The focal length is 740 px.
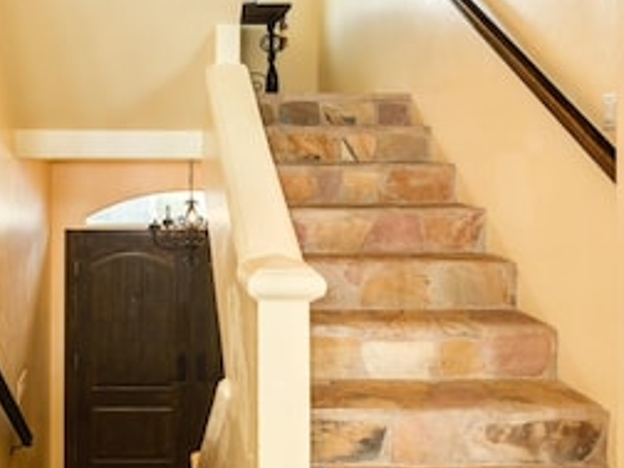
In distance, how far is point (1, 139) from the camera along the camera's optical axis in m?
2.98

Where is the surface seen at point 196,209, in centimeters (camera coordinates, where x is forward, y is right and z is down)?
(491, -78, -17)

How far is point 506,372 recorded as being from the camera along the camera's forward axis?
2628 millimetres

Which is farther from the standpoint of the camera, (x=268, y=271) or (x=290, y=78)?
(x=290, y=78)

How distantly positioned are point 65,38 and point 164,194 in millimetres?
1976

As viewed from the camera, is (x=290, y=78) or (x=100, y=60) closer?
(x=100, y=60)

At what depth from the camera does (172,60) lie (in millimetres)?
3267

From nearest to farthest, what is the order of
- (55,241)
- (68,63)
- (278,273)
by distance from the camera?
(278,273)
(68,63)
(55,241)

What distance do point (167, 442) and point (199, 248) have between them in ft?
4.34

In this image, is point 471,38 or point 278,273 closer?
point 278,273

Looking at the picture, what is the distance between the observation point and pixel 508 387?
2.55 m

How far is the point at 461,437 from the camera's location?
232 centimetres

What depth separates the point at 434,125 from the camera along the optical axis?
3502 mm

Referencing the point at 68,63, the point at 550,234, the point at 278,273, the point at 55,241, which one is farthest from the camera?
the point at 55,241

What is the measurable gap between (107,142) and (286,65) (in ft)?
6.69

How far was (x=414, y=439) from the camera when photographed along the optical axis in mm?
2296

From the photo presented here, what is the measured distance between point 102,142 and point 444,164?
1597mm

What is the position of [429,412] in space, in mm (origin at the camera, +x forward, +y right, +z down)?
(2285, 301, 485)

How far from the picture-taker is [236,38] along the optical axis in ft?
10.3

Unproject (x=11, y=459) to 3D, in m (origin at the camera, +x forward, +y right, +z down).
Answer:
(3.48, -1.44, 1.08)

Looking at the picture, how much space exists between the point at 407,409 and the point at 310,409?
0.32 meters

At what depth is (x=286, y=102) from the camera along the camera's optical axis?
363 cm

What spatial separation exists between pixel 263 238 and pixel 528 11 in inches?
53.8
